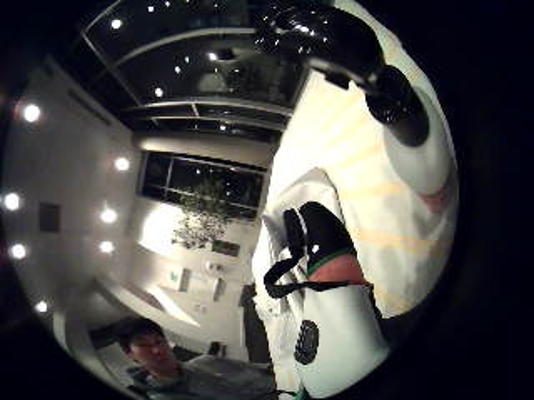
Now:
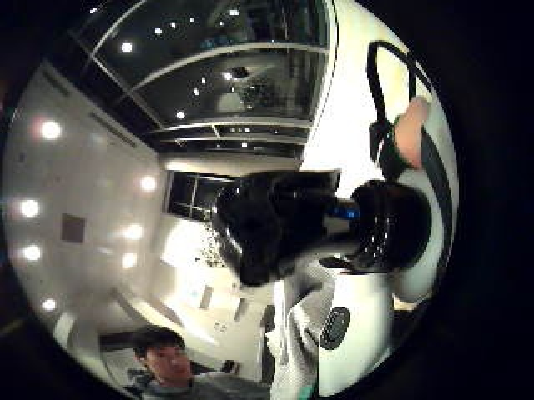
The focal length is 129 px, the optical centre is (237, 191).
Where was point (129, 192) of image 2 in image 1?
[103, 174]
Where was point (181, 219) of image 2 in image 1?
[156, 201]
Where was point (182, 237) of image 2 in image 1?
[158, 220]
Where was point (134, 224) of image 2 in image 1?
[108, 208]
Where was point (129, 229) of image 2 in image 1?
[104, 214]
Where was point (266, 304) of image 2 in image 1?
[243, 284]
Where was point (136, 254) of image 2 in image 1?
[111, 240]
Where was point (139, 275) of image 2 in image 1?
[116, 262]
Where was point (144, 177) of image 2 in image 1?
[118, 157]
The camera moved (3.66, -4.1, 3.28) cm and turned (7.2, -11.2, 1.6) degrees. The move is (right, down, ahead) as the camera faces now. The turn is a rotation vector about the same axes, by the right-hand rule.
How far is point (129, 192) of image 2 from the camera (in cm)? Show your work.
Same point in image 1: (103, 174)
Lens distortion: too large to triangulate
Estimated depth ≈ 277.4 cm
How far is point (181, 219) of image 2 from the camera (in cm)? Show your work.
Same point in image 1: (156, 201)
Lens distortion: too large to triangulate
Estimated depth ≈ 372.9 cm
